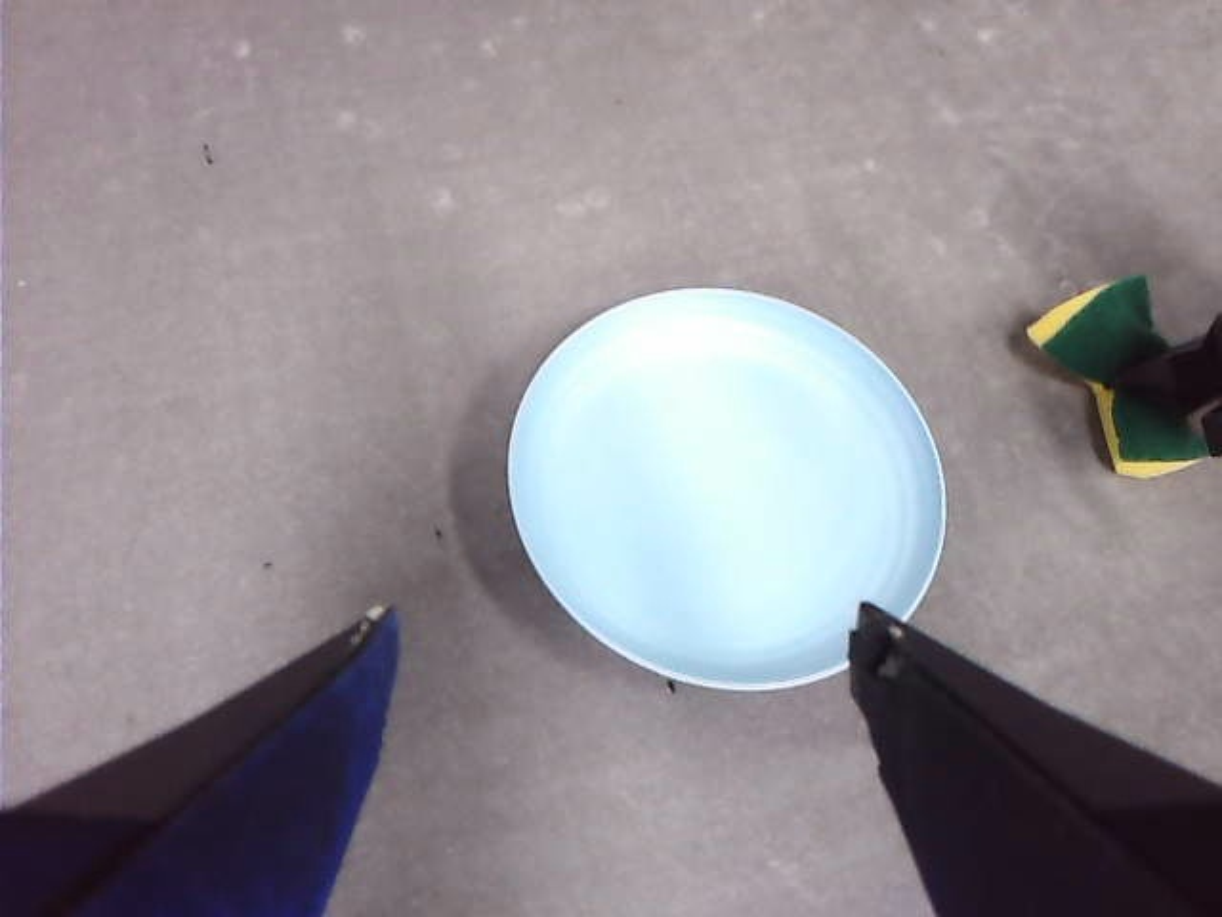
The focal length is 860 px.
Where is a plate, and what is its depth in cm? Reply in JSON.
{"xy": [726, 488], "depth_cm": 41.6}
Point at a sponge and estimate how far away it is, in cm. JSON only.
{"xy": [1108, 365], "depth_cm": 45.1}
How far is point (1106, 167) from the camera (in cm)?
55.2
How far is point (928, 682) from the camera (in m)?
0.105
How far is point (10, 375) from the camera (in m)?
0.410
